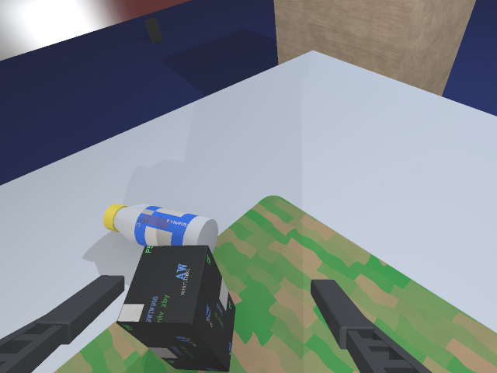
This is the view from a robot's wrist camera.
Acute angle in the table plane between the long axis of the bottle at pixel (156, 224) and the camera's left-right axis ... 21°
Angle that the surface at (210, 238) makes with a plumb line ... 0°
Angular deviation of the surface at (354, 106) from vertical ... 90°
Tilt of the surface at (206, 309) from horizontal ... 90°
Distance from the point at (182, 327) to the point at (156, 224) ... 14 cm
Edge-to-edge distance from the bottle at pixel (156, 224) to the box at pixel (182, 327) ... 4 cm
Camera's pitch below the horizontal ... 45°
